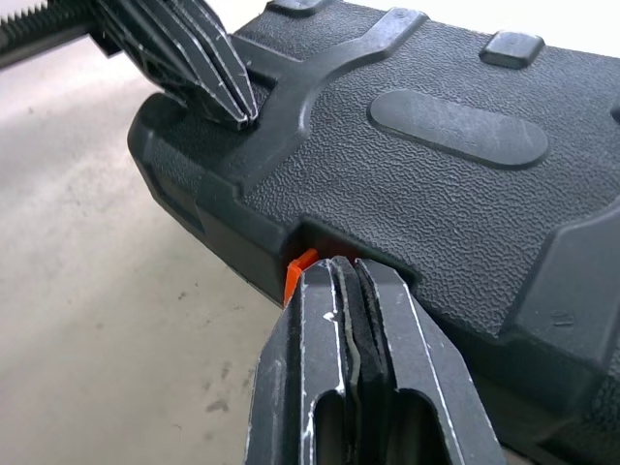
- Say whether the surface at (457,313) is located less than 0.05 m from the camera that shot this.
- No
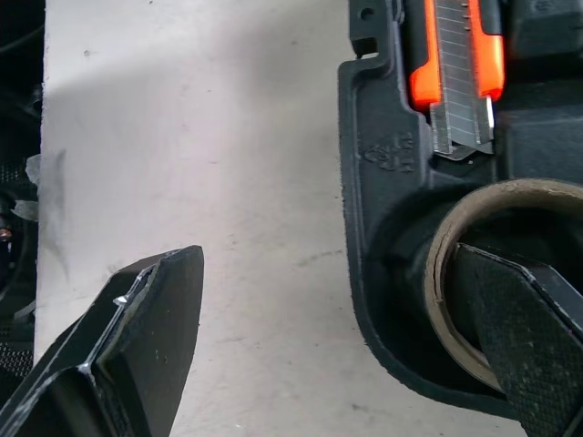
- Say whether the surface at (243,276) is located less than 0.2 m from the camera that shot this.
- Yes
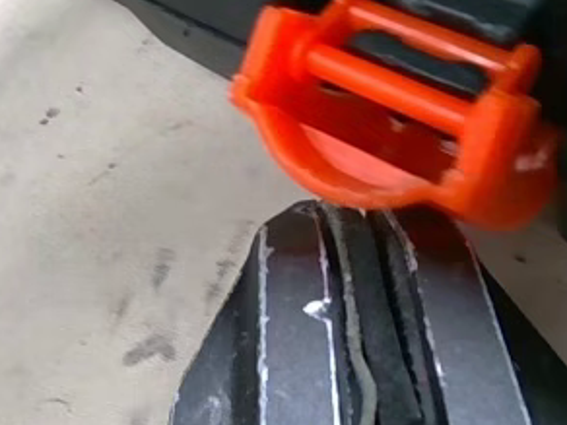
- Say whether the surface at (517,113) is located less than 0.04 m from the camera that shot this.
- No
